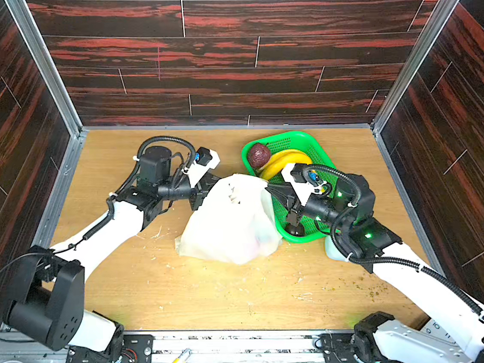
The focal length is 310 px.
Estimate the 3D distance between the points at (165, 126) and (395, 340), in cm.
96.5
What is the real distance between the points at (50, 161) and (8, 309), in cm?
73.6
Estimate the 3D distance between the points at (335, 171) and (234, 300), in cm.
50.2
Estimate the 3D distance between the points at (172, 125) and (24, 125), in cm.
51.6
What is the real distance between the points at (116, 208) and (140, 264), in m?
0.369
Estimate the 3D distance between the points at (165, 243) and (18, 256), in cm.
42.4
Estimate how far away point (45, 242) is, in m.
0.956
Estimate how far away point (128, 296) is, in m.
0.845
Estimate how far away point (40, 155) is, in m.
1.020
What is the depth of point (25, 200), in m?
0.939
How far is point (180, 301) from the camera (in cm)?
83.8
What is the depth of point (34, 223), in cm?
99.5
